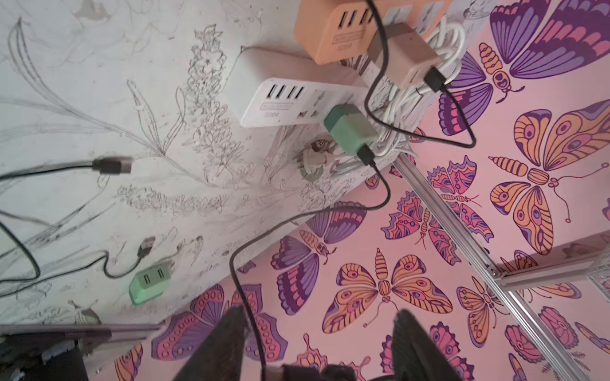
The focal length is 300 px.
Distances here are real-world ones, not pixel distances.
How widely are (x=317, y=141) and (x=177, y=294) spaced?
40.4cm

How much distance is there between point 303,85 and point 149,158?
13.8 cm

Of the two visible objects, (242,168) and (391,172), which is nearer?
(242,168)

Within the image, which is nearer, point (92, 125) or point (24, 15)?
point (24, 15)

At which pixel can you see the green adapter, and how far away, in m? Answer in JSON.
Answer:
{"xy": [349, 129], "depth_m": 0.293}

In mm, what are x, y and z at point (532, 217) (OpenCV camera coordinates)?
(479, 52, 611)

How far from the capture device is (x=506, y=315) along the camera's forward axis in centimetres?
77.2

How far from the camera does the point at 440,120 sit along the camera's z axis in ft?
2.230

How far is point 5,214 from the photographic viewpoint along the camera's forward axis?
0.216m

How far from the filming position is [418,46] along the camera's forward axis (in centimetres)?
24.0

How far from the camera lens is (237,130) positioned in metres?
0.290

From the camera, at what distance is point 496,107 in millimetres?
542

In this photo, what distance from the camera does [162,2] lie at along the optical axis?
157 mm

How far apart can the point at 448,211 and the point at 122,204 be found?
0.788 metres

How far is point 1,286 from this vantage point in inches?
10.94

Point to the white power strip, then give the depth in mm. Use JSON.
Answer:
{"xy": [277, 99], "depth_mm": 232}

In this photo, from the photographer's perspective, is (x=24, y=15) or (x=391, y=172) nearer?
(x=24, y=15)

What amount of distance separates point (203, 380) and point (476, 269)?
35.15 inches

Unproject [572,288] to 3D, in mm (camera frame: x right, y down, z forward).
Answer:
(560, 189, 618)
